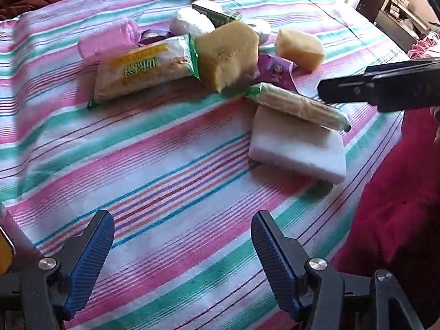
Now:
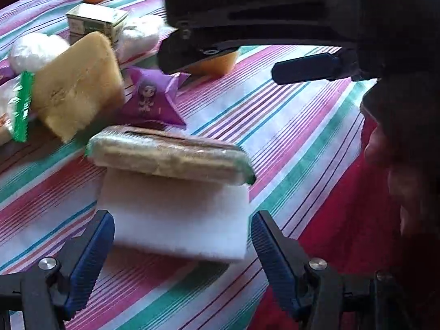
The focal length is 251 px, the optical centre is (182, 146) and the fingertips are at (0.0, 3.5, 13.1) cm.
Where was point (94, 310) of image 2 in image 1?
[249, 210]
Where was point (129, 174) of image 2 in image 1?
[277, 114]
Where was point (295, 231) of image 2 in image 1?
[366, 176]
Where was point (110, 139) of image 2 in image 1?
[271, 88]
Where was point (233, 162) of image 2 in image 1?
[338, 116]
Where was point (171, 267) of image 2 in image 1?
[299, 182]
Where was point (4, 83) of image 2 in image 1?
[170, 37]
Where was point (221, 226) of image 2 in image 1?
[331, 156]
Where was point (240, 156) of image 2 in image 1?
[341, 113]
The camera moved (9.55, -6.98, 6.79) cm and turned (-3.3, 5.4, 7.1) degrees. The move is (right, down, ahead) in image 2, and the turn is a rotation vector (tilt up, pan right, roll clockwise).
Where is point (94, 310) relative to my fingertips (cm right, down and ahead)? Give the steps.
Match in image 1: (249, 210)
Lens distortion: too large to triangulate
Estimated depth: about 12.8 cm
Right of the camera: about -5.6 cm
Down from the camera: about 10.4 cm
Offset = (right, down, depth) - fingertips = (-5.6, 10.4, 12.8) - (0.0, 3.5, 13.1) = (-5.6, 6.9, -0.3) cm
Between the fingers? no
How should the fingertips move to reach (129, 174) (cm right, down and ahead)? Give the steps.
Match in image 1: (277, 114)
Lens distortion: small
Corrected for the turn = (277, 114) rotated by (3.3, -5.4, -7.1) degrees = (246, 91)
Disparity in x = 246 - 129 = 117 px
Pixels from centre = 246 - 182 = 64 px
Depth = (focal length * move right - pixels from centre * move ahead) / disparity = (251 * 9.55 - 64 * 6.79) / 117 = (2397.05 - 434.56) / 117 = 1962.49 / 117 = 16.8 cm
Right of the camera = (x - centre x) * depth / focal length = (129 - 182) * 16.8 / 251 = -3.5 cm
Down from the camera = (y - centre y) * depth / focal length = (174 - 146) * 16.8 / 251 = 1.9 cm
Offset = (right, down, depth) - fingertips = (-3.5, 1.9, 16.8) - (0.0, 3.5, 13.1) = (-3.5, -1.6, 3.7) cm
Between the fingers? no
